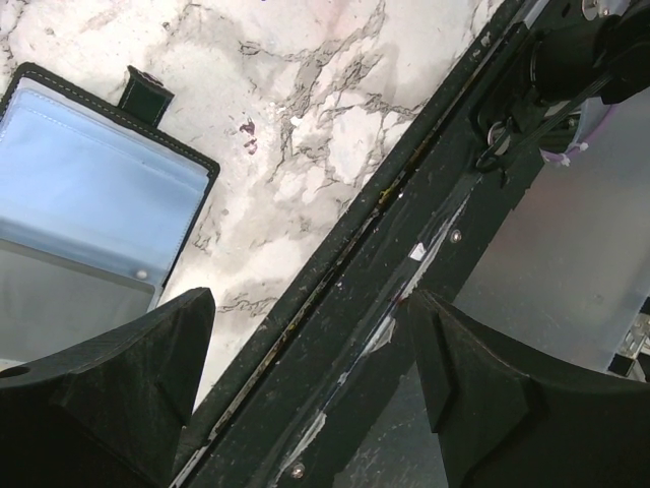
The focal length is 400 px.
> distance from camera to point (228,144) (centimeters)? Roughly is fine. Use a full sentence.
The camera sees point (228,144) at a depth of 24 cm.
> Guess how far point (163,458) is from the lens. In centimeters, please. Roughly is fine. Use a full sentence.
Relative to the camera, point (163,458) sits at a depth of 11 cm.
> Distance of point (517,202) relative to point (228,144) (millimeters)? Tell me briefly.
Straight-line distance, point (228,144) to point (517,202): 301 mm.
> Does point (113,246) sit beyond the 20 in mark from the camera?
no
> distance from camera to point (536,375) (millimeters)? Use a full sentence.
In this image, the depth of point (536,375) is roughly 71 mm.
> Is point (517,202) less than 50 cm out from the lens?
yes
